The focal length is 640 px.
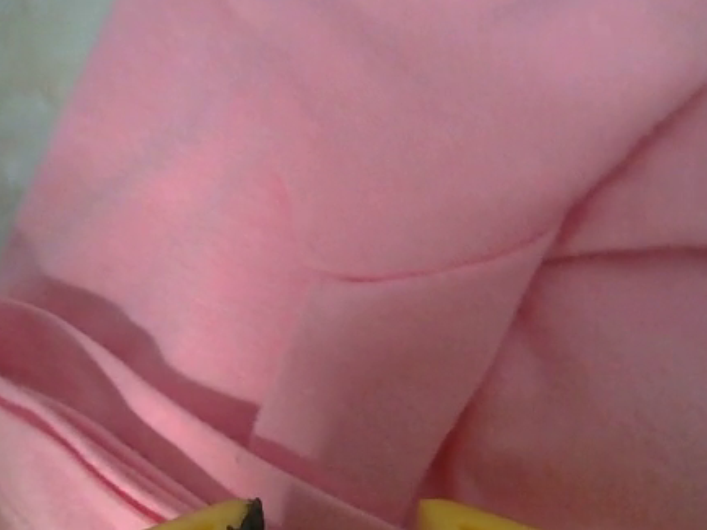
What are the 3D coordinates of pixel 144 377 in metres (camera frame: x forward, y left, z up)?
(0.118, 0.039, -0.021)

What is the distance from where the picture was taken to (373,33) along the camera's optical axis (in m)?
0.111

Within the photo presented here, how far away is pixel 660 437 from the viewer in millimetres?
90

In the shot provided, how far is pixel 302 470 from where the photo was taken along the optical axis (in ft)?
0.331

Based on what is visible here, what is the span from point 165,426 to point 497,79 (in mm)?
79

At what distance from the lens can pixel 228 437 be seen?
0.357 feet

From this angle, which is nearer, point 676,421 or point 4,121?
point 676,421

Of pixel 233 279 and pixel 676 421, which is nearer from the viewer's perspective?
pixel 676 421

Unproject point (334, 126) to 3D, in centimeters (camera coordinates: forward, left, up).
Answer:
(11.1, 0.3, 2.4)

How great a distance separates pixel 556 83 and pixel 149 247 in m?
0.078

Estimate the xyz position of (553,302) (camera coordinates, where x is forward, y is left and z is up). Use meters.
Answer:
(0.098, -0.030, -0.006)

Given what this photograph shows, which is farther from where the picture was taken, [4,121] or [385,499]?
[4,121]

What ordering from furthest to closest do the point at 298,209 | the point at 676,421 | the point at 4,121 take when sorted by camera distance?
the point at 4,121 > the point at 298,209 > the point at 676,421

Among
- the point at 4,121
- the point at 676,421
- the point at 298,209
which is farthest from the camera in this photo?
the point at 4,121

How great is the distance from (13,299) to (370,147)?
3.50 inches

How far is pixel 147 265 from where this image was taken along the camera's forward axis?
123 millimetres

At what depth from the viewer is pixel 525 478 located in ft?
0.310

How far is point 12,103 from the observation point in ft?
0.502

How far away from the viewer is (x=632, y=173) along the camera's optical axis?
0.317 ft

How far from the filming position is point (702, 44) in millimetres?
94

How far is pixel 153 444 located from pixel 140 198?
0.048 metres

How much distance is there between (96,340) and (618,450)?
0.095m
